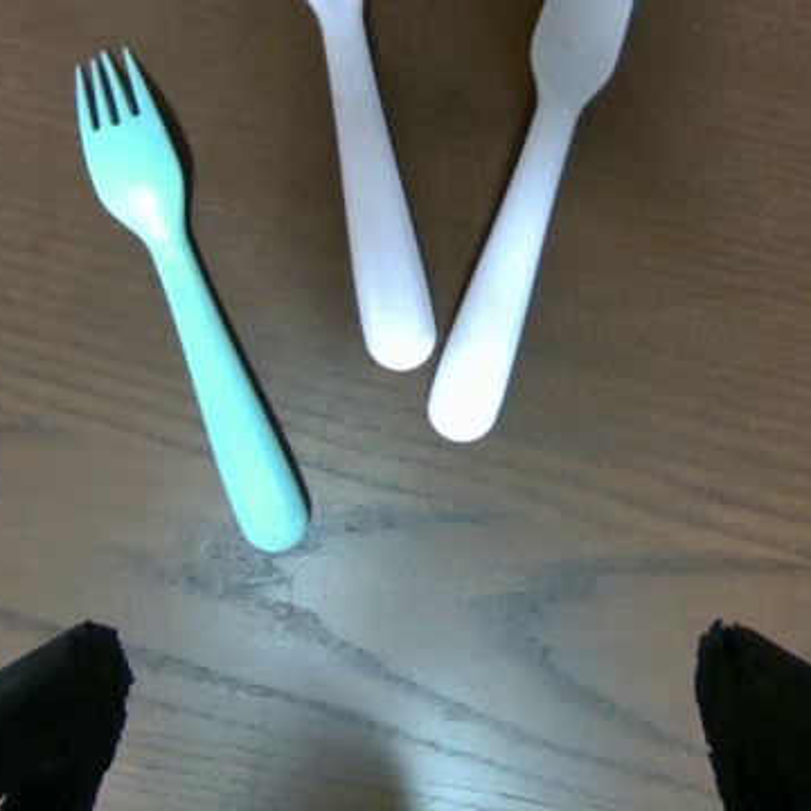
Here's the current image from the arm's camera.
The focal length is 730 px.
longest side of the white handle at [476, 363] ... 10.5 centimeters.
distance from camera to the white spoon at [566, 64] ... 21.2 centimeters.
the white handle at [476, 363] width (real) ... 1.7 centimeters.
